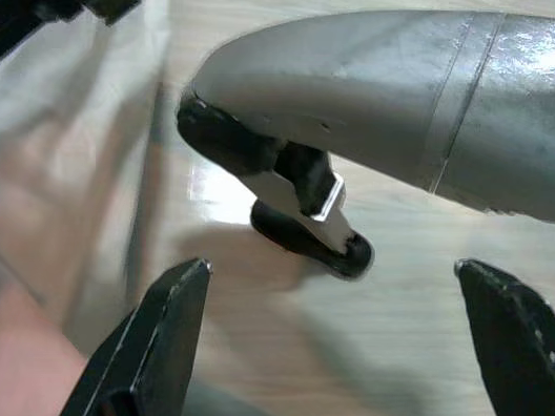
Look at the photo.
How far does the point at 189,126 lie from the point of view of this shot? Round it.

About 12 inches

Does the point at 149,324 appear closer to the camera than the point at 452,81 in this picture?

Yep

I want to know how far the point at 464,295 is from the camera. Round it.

About 4 inches

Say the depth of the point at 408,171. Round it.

About 8 inches

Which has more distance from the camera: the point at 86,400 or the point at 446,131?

The point at 446,131

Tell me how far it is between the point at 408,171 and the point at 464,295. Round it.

About 4 inches

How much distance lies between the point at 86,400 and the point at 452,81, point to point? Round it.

About 6 inches

